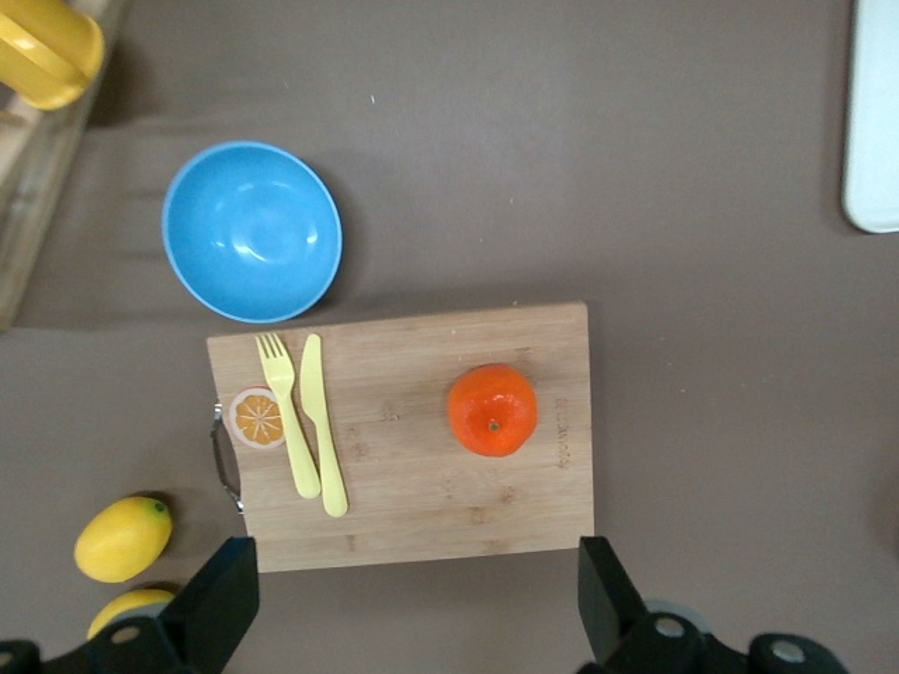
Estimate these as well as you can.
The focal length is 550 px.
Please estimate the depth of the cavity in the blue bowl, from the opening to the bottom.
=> 1.6 inches
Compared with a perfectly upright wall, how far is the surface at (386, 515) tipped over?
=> 89°
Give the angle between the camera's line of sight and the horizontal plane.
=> 77°
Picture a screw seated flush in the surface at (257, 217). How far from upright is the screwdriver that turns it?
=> 11°
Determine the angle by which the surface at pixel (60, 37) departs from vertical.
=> 24°
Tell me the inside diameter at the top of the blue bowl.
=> 4.9 inches
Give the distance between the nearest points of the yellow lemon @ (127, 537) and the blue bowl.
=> 7.7 inches
